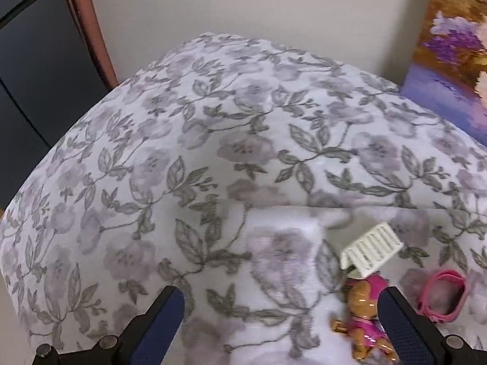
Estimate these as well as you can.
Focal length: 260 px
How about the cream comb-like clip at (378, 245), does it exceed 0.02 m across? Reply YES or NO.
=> YES
